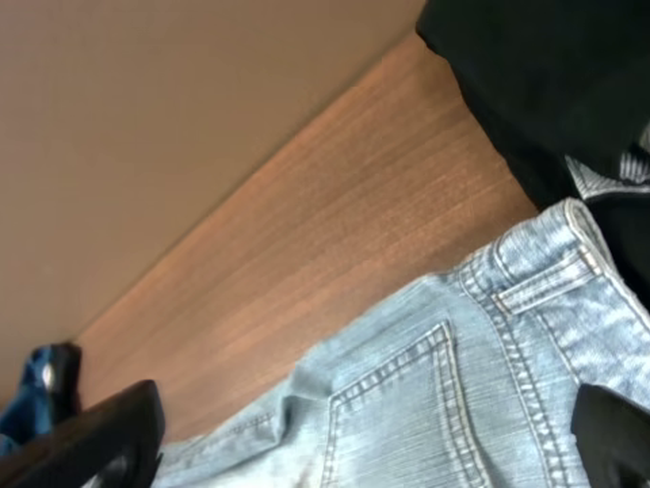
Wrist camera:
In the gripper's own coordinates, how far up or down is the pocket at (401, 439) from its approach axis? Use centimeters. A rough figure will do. Move 14 centimeters down.
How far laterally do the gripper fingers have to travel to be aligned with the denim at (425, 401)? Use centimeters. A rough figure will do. Probably 3 centimeters to the right.
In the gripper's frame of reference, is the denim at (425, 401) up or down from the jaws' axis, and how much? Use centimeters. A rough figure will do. You'd move 12 centimeters down.
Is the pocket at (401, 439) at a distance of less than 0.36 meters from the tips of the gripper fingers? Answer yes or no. yes
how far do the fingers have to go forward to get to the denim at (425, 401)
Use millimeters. Approx. 120 millimeters.
